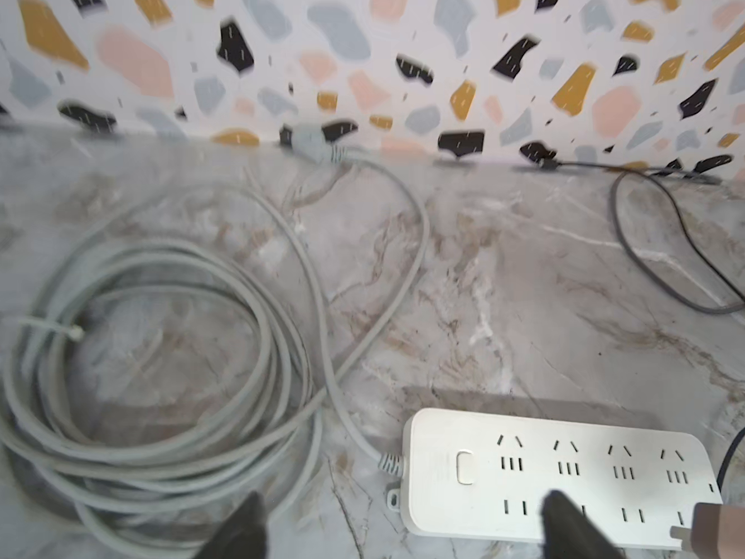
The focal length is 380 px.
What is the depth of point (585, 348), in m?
0.346
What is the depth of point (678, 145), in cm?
47.3
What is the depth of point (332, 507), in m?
0.257
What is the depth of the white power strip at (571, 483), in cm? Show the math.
Actual size ≈ 23.1 cm
Endpoints: (405, 469), (720, 497)
Size in pixels = √((720 − 405)² + (497 − 469)²) = 316 px
Distance from the camera = focal length × actual size / size in pixels = 380 × 23.1 / 316 = 27.8 cm
